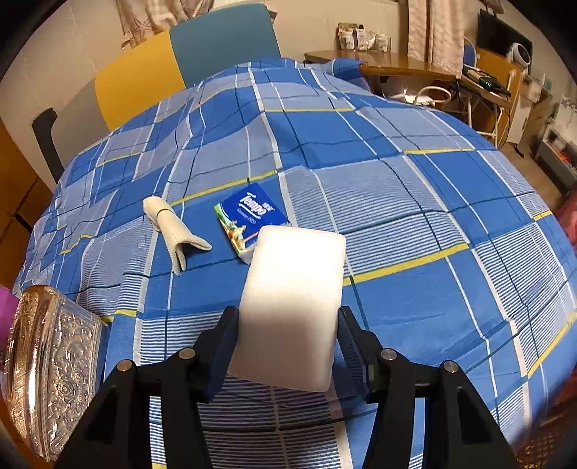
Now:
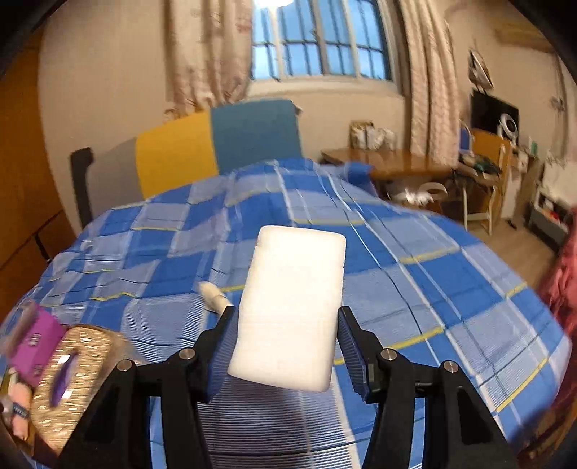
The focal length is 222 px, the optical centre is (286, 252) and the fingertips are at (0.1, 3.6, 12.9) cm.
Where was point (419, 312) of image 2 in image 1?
[436, 219]
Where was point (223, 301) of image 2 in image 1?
[169, 216]
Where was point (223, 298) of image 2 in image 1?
[171, 212]
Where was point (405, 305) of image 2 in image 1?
[417, 209]
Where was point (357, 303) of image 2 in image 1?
[353, 201]
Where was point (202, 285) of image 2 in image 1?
[147, 200]
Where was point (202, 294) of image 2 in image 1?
[147, 212]
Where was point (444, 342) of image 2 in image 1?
[471, 263]
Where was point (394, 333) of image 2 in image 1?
[404, 244]
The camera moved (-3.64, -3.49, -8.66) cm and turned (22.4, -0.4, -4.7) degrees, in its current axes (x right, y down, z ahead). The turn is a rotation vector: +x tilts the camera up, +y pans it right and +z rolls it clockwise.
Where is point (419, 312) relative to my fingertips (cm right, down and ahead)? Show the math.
Same point in image 1: (436, 219)
Lens distortion: too large to triangulate
Depth by eye ≈ 27.5 cm
Right of the camera ≈ 19.5 cm
Down from the camera ≈ 8.8 cm
From the fingertips = (right, down, depth) − fingertips = (19.5, 8.8, 27.5) − (0.1, 3.6, 12.9) = (19.4, 5.2, 14.6) cm
Would the fingertips close on that exact spot? no
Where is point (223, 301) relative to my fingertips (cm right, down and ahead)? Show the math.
Same point in image 1: (169, 216)
Lens distortion: too large to triangulate
Depth by eye ≈ 29.6 cm
Right of the camera ≈ -8.9 cm
Down from the camera ≈ 6.8 cm
From the fingertips = (right, down, depth) − fingertips = (-8.9, 6.8, 29.6) − (0.1, 3.6, 12.9) = (-9.0, 3.2, 16.7) cm
Would the fingertips close on that exact spot? no
